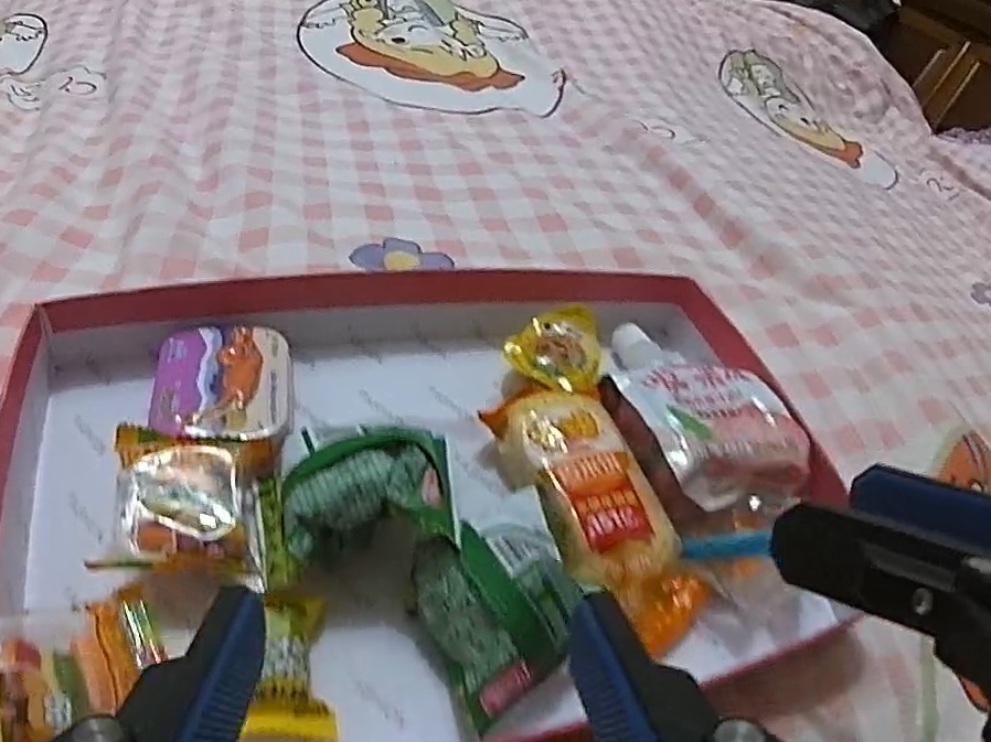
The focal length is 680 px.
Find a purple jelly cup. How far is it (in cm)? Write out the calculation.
Position in the image: (220, 383)
Endpoints: (153, 384), (291, 384)
Apparent size = 291 - 153 = 138 px
Real size ≈ 4.8 cm
Distance from the camera = focal length × real size / apparent size = 680 × 4.8 / 138 = 23.7 cm
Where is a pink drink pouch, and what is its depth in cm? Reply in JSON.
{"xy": [717, 427], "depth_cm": 22.1}
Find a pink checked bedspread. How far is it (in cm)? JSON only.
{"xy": [440, 173], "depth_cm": 42.2}
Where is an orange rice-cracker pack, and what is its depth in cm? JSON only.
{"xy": [582, 491], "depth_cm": 20.7}
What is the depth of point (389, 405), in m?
0.25
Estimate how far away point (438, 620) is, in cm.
17.7
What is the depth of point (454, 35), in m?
0.67
